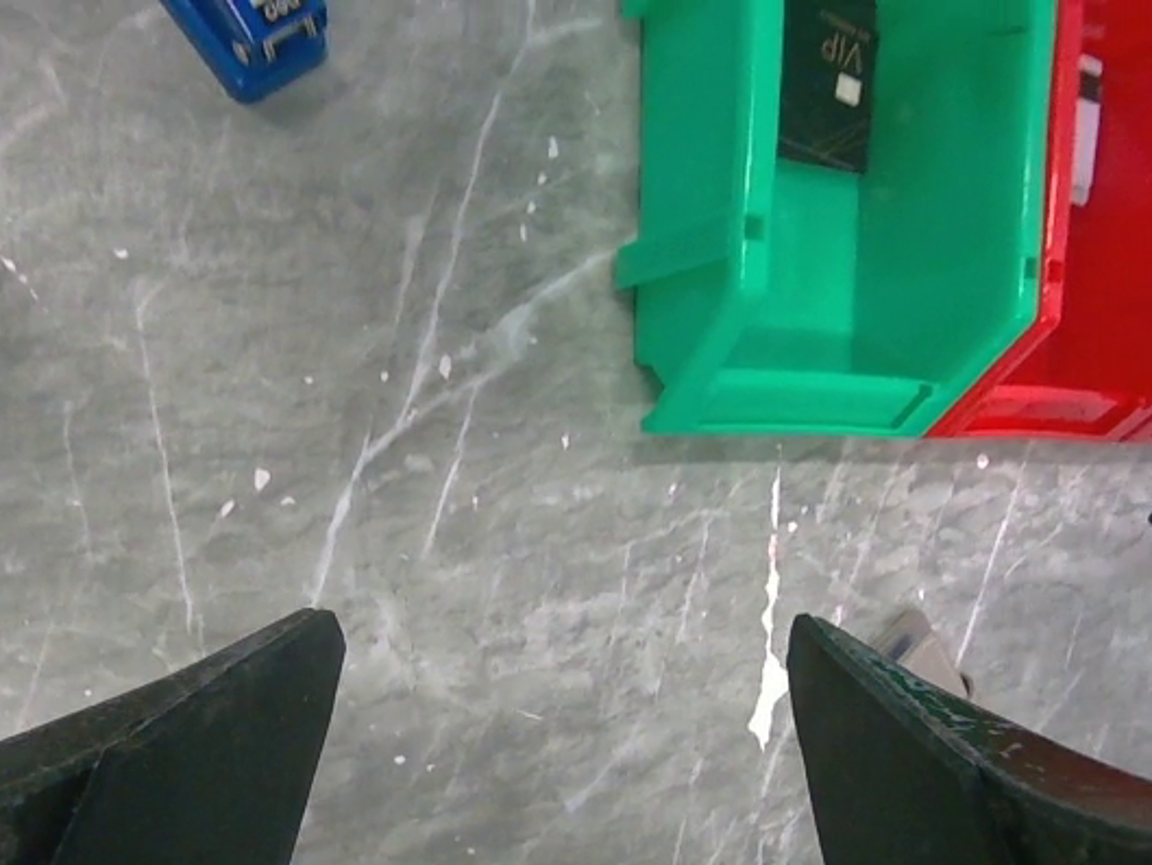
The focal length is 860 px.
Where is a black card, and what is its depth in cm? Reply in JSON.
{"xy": [830, 33], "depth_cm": 31.7}
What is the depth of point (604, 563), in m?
0.310
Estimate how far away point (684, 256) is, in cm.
25.5
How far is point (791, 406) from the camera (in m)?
0.291
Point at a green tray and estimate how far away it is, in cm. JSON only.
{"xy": [811, 299], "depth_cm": 33.9}
